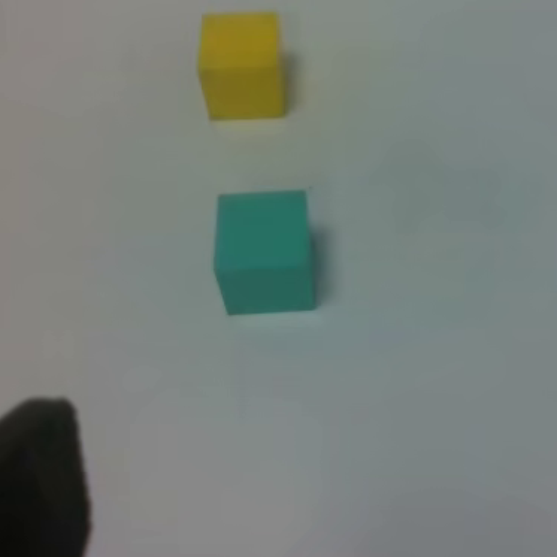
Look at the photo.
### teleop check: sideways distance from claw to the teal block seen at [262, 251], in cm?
Left 4.0 cm

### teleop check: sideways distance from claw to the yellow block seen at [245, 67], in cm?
Left 5.4 cm

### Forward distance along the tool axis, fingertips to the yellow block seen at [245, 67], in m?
0.344 m

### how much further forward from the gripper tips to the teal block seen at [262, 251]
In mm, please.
240 mm

